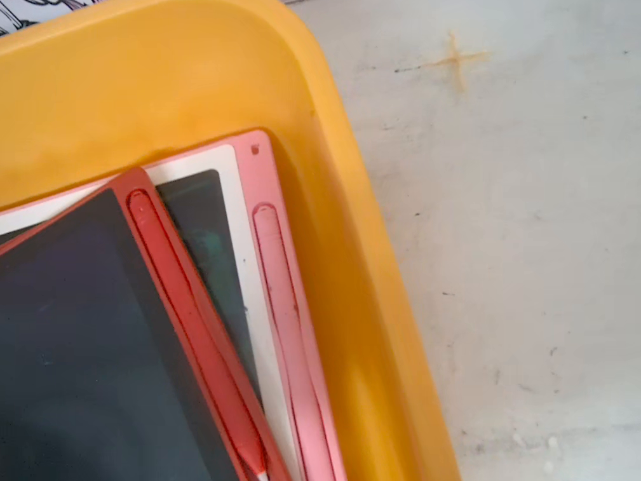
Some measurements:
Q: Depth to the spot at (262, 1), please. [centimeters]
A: 15.2 centimeters.
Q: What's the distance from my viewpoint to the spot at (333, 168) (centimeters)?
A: 12.9 centimeters.
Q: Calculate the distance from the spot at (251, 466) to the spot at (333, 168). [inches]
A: 3.9 inches.
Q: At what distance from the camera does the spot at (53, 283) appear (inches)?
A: 6.9 inches.
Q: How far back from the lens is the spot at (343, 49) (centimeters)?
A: 22.8 centimeters.
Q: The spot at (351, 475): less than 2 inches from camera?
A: No.
